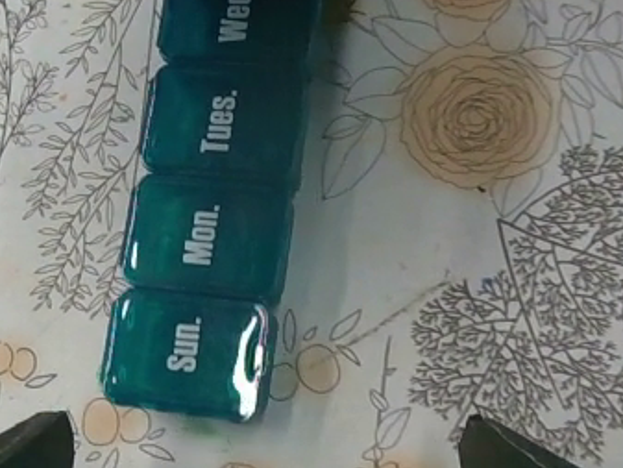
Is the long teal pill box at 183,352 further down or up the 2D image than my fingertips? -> up
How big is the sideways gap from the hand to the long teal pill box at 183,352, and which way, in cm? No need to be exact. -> left by 2 cm
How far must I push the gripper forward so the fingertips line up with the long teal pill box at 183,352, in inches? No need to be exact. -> 1 in
